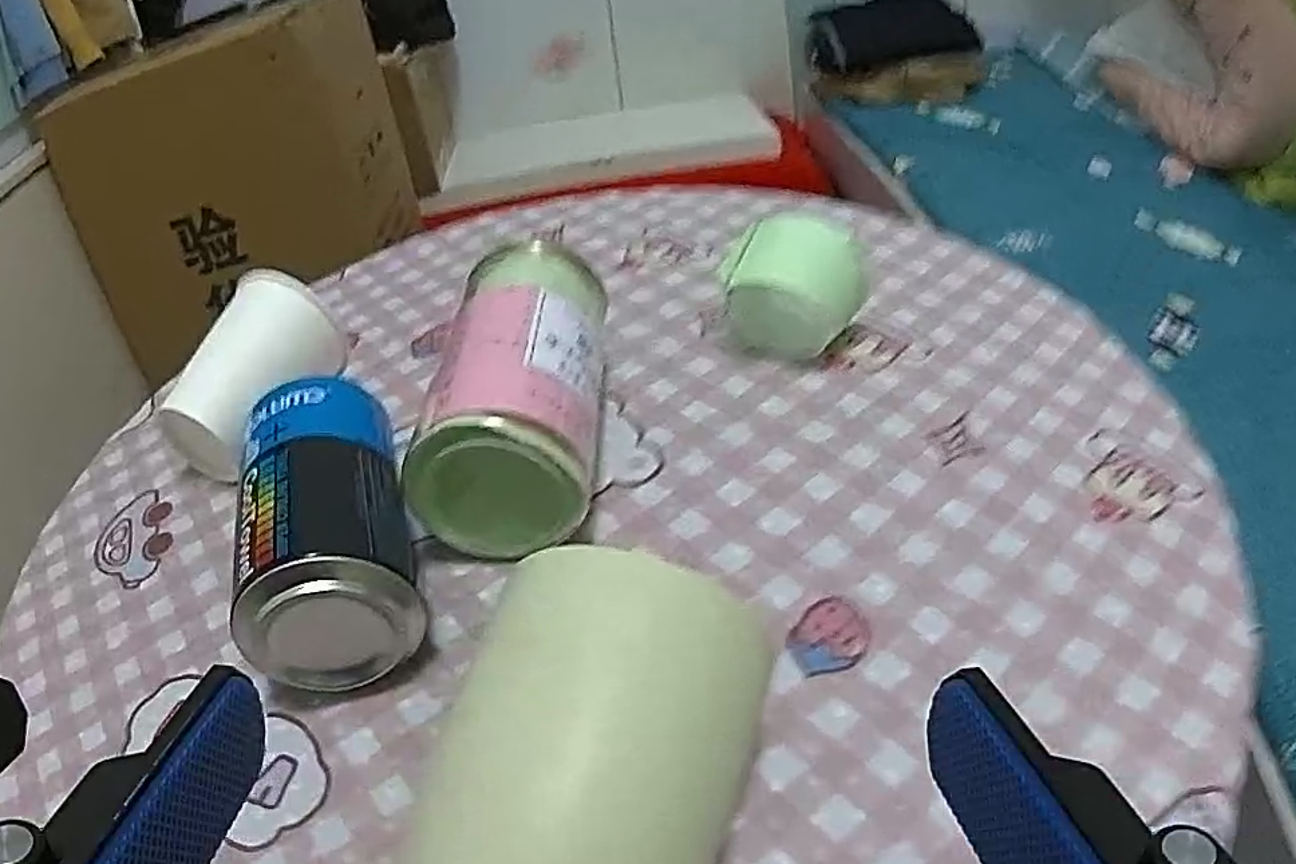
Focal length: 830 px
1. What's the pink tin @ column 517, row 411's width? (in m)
0.066
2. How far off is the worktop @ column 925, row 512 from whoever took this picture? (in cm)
29.3
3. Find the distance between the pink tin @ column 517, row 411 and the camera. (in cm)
28.0
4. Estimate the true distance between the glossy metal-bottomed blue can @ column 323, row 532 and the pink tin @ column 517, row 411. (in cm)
7.7
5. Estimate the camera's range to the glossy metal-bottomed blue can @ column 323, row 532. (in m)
0.249
